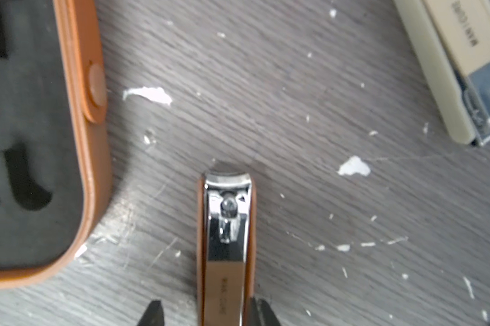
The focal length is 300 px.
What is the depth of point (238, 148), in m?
0.104
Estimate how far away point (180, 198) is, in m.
0.107
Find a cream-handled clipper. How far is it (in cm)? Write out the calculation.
Pixel: (227, 193)
Edges: (197, 287), (253, 287)
Apparent size = 253 − 197 = 56 px
True size ≈ 1.7 cm
Depth = focal length × true size ÷ apparent size = 300 × 1.7 ÷ 56 = 9.1 cm
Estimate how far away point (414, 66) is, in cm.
10.1
